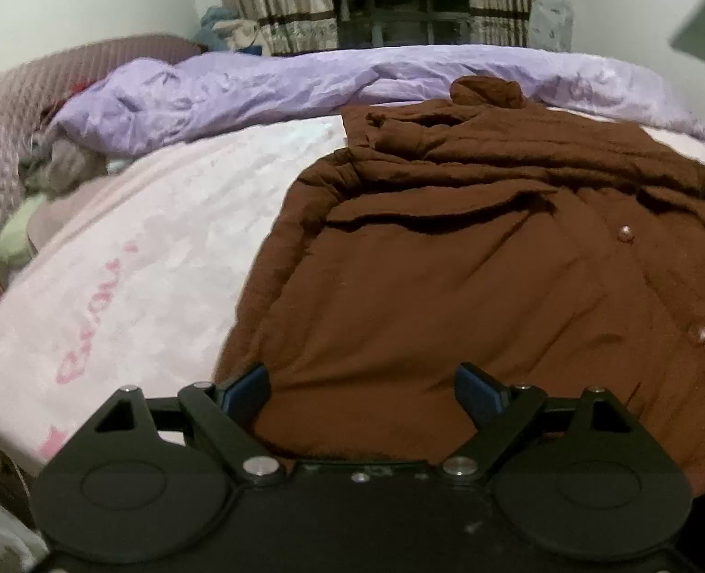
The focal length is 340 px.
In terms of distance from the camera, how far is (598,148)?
0.286 m

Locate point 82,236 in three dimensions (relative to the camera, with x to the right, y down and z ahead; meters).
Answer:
(-0.400, -0.072, 0.380)

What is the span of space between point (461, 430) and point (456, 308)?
77 millimetres

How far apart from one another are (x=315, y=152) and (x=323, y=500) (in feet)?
1.460

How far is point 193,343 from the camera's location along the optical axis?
0.220m

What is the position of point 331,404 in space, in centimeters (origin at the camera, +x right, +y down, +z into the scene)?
(-1.0, 5.6, 15.4)

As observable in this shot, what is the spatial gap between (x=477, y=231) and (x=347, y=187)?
0.123 meters

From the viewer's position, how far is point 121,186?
487 mm

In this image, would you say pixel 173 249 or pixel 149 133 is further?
pixel 149 133

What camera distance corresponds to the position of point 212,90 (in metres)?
0.679

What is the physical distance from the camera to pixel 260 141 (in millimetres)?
508

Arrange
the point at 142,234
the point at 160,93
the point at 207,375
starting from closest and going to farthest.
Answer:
the point at 207,375 < the point at 142,234 < the point at 160,93

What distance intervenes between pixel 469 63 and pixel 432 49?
18.9cm

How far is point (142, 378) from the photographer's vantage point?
20.1 cm

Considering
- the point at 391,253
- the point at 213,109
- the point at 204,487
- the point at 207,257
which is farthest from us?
the point at 213,109

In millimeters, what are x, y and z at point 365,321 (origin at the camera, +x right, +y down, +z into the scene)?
(7, 20, 198)

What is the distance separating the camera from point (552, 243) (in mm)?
224

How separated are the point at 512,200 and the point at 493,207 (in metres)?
0.026

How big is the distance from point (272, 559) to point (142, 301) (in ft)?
0.921

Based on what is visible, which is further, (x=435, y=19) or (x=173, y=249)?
(x=435, y=19)

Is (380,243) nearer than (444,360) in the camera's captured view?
No

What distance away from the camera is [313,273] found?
0.723 ft

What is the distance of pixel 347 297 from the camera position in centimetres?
21.3
